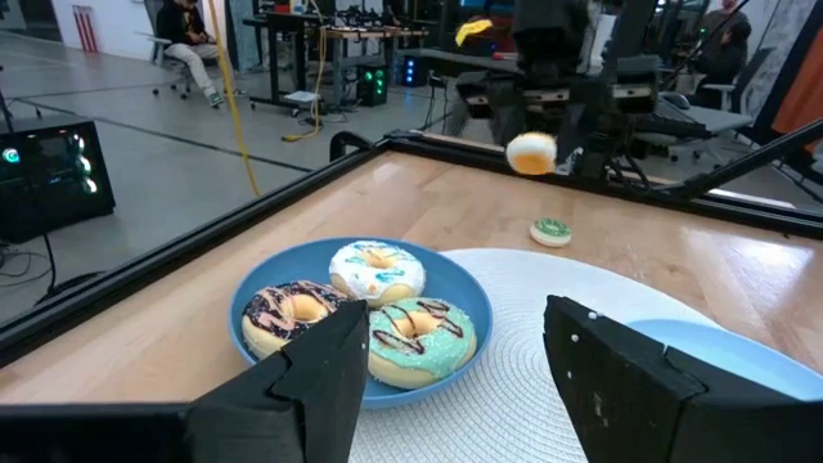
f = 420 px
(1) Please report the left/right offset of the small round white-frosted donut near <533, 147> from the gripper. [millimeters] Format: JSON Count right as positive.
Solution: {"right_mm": 91}
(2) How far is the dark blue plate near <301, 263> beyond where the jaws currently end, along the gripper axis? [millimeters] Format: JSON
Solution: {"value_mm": 259}
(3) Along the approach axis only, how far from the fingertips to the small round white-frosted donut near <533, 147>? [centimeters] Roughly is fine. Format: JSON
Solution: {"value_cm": 27}
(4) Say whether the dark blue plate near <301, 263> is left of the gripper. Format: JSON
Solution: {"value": true}
